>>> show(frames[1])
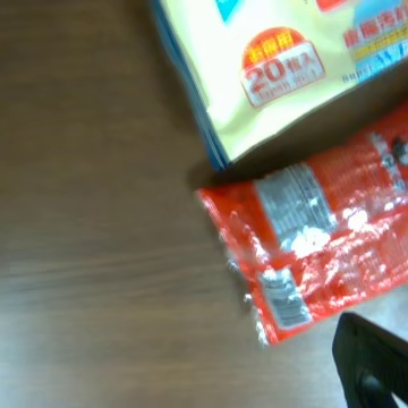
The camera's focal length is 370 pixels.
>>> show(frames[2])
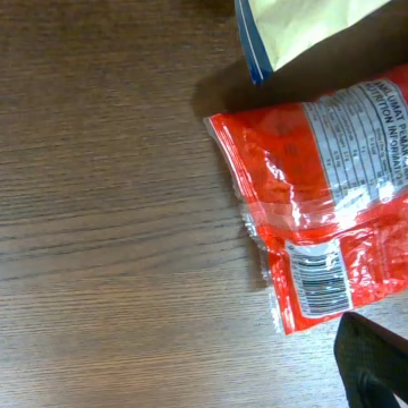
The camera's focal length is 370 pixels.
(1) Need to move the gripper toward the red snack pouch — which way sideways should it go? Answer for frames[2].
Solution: right
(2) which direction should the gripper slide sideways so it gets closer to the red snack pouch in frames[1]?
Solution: right
